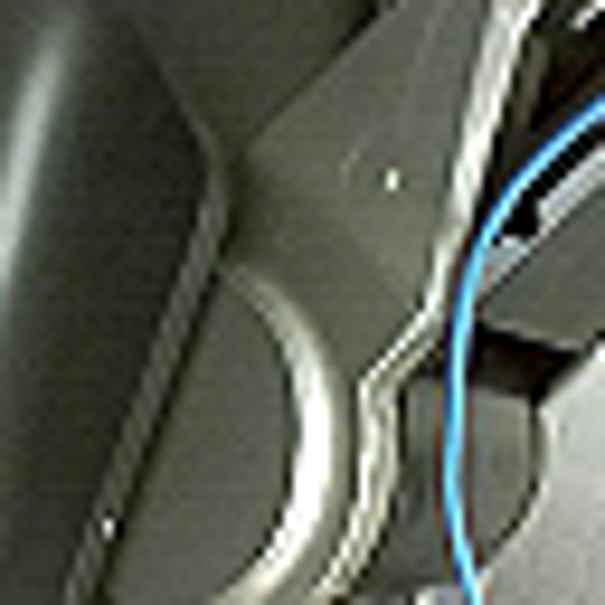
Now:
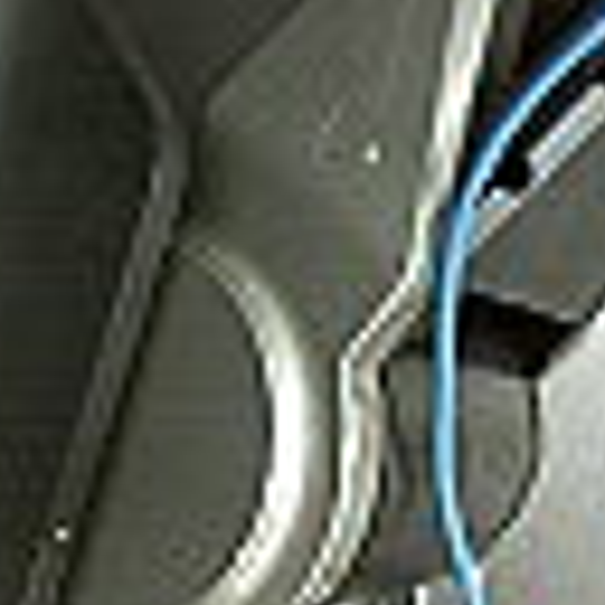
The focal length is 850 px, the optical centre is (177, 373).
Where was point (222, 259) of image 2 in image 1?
[259, 287]
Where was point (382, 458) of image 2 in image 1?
[396, 471]
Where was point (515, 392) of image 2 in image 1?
[518, 416]
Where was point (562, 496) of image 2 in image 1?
[563, 514]
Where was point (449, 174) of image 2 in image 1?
[465, 223]
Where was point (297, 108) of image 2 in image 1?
[332, 155]
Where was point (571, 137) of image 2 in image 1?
[574, 194]
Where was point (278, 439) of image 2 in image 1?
[305, 447]
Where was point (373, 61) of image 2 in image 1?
[402, 116]
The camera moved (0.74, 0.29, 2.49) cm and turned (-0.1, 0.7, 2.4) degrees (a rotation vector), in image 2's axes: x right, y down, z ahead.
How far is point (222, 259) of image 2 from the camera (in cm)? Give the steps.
Match in image 1: (259, 287)
Lens distortion: small
Corrected for the turn = (259, 287) rotated by (0.1, -0.7, -2.4) degrees = (245, 282)
Shift in x = 245 − 222 = 23 px
Pixels from centre = 245 − 177 = 68 px
Depth = (focal length × move right − pixels from centre × move ahead) ÷ shift = (850 × 0.74 − 68 × 2.49) ÷ 23 = (629 − 169.32) ÷ 23 = 459.68 ÷ 23 = 20.0 cm
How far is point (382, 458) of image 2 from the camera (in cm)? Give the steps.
Match in image 1: (396, 471)
Lens distortion: small
Corrected for the turn = (396, 471) rotated by (0.1, -0.7, -2.4) degrees = (389, 460)
Shift in x = 389 − 382 = 7 px, too small to triangulate
Depth ≈ 20.0 cm
